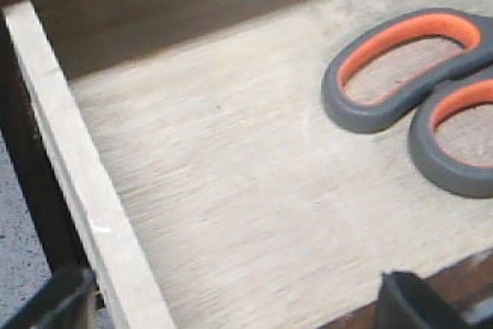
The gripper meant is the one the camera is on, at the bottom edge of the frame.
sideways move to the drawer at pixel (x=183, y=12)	left by 1.9 cm
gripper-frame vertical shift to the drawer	up by 0.2 cm
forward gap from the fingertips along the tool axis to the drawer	20.4 cm
